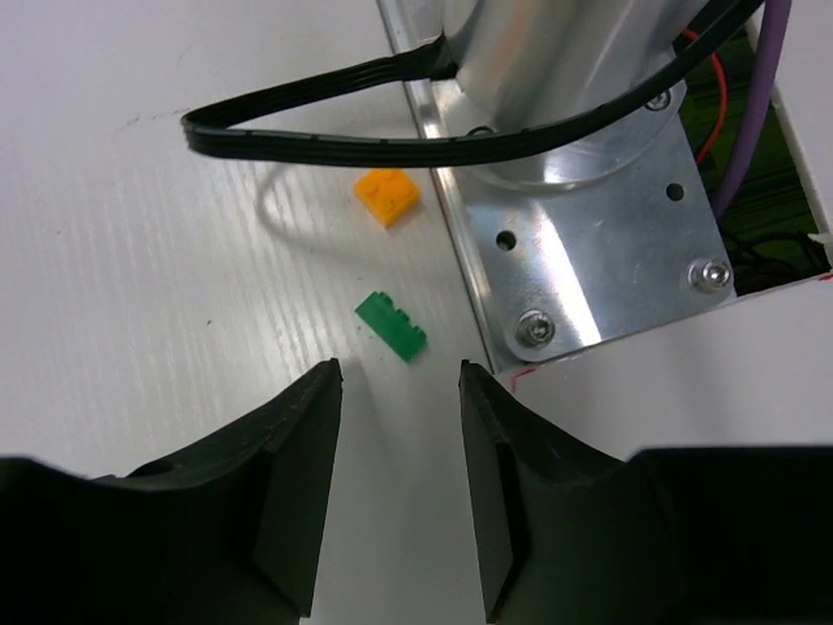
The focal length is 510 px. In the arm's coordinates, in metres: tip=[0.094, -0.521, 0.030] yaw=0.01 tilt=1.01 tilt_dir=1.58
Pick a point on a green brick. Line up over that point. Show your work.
Green brick: at (392, 326)
Spot straight below the gripper: (400, 377)
Gap right in the image ≈ -0.002 m
Gap up in the image ≈ 0.016 m
Image right, in the arm's axes = (cos(yaw), sin(yaw)) = (cos(0.01), sin(0.01)) = (1.000, 0.010)
Image up, in the arm's axes = (-sin(yaw), cos(yaw)) = (-0.010, 1.000)
Move = gap right · image right + gap up · image up = -0.002 · (1.000, 0.010) + 0.016 · (-0.010, 1.000) = (-0.002, 0.016) m
Target = tip + move = (0.094, -0.521) + (-0.002, 0.016) = (0.092, -0.505) m
Length of the move = √((-0.002)² + 0.016²) = 0.016 m
Already lined up (within 0.02 m)? 0.016 < 0.02, so yes
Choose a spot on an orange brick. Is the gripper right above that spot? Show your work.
Orange brick: at (387, 197)
Spot straight below the gripper: (400, 377)
Gap right in the image ≈ -0.003 m
Gap up in the image ≈ 0.058 m
Image right, in the arm's axes = (cos(yaw), sin(yaw)) = (cos(0.01), sin(0.01)) = (1.000, 0.010)
Image up, in the arm's axes = (-sin(yaw), cos(yaw)) = (-0.010, 1.000)
Move = gap right · image right + gap up · image up = -0.003 · (1.000, 0.010) + 0.058 · (-0.010, 1.000) = (-0.004, 0.058) m
Target = tip + move = (0.094, -0.521) + (-0.004, 0.058) = (0.090, -0.463) m
Length of the move = √((-0.004)² + 0.058²) = 0.058 m
Lined up (within 0.02 m)? 0.058 ≥ 0.02, so no
